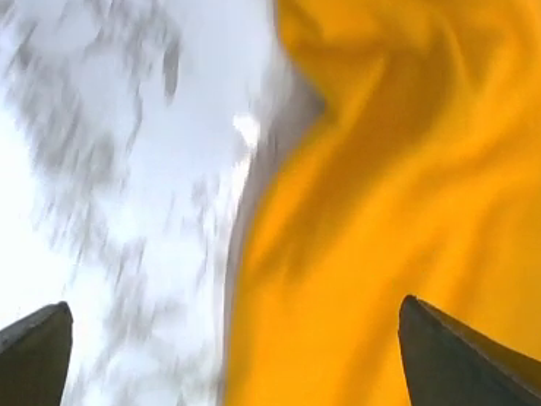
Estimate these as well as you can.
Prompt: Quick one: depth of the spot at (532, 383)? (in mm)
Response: 91 mm

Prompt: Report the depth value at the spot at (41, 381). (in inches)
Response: 4.8 in

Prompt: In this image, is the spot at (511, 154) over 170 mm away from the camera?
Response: Yes

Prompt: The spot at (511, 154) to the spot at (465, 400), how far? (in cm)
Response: 14.9 cm

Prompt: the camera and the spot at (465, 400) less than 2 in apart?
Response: No

